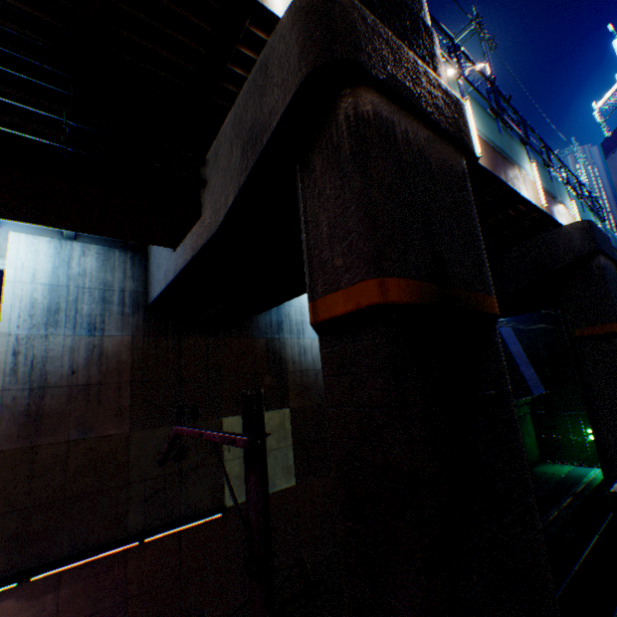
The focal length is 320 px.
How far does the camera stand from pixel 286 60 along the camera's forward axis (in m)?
4.60

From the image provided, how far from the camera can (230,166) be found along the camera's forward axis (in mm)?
5978

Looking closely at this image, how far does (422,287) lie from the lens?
4111 millimetres

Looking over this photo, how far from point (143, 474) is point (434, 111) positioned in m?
12.0

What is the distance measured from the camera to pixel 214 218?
255 inches

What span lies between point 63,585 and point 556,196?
21.5 m

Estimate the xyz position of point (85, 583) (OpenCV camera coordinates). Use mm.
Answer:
(-5992, 7385, 8422)

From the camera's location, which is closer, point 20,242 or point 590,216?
point 20,242

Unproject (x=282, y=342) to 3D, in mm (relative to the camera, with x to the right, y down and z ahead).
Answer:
(-1176, 1540, 14041)

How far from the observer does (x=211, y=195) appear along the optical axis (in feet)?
21.9

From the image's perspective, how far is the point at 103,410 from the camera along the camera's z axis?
31.4 feet

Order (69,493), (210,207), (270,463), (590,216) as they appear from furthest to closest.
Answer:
1. (590,216)
2. (270,463)
3. (69,493)
4. (210,207)

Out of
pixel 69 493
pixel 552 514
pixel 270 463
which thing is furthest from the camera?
pixel 552 514

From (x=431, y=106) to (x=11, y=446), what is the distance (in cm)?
1237

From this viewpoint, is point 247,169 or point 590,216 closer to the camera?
point 247,169

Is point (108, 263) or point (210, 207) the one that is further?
point (108, 263)

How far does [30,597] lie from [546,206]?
789 inches

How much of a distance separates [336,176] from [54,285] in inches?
379

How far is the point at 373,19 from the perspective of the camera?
488cm

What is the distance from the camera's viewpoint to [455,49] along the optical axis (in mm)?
9211

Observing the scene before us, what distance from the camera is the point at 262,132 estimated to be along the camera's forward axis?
5.04 meters

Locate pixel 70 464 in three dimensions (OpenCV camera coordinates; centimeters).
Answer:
(-666, 436, 882)

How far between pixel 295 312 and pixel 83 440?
29.4ft
